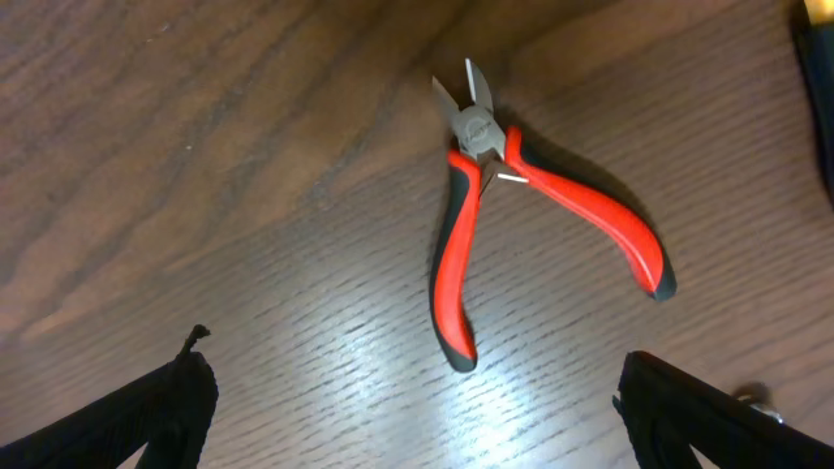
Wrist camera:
### Lateral offset, tool tip to the pliers? Round it.
1 inch to the right

### Give the depth of the pliers relative to the camera. Round it.
5 inches

### From what the wrist cam shows, up or down to be dead-on the pliers?
up

